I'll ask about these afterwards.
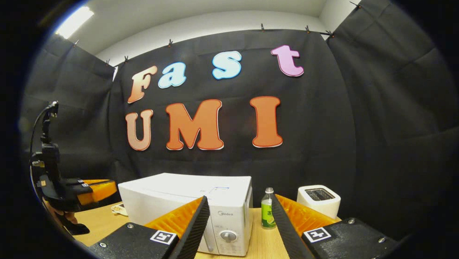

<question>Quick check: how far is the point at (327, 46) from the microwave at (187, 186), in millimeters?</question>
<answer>1251 millimeters</answer>
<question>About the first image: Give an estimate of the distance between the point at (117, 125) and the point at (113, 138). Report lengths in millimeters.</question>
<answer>122 millimeters</answer>
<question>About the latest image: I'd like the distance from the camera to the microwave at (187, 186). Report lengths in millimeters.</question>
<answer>443 millimeters</answer>
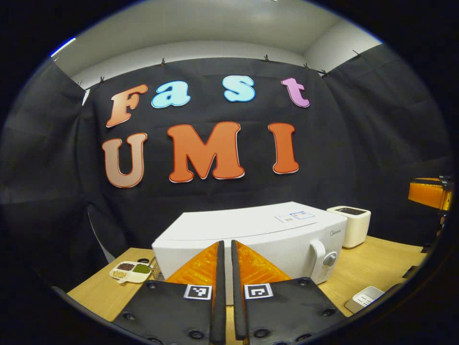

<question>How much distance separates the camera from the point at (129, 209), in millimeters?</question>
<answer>683 millimeters</answer>
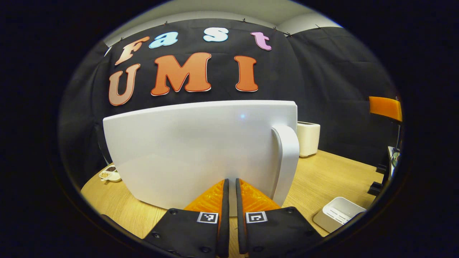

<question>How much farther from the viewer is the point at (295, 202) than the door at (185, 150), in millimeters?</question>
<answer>53 millimeters</answer>
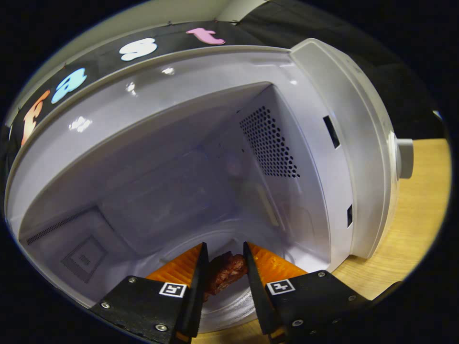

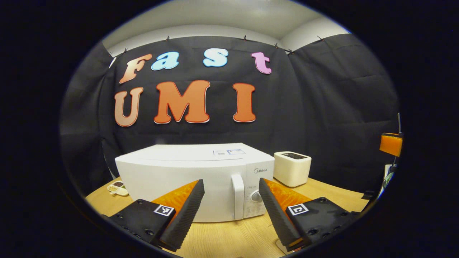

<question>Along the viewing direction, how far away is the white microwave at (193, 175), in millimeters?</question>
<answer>209 millimeters</answer>
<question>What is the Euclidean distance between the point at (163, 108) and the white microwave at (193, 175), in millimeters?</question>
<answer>612 millimeters</answer>
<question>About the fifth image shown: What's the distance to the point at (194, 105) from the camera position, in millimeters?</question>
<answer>680 millimeters</answer>
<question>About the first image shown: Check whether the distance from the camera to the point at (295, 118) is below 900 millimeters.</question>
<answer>yes</answer>
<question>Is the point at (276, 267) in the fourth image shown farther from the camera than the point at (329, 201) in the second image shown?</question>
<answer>no</answer>
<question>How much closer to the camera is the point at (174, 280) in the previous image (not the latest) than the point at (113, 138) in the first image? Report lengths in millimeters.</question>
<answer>783 millimeters</answer>
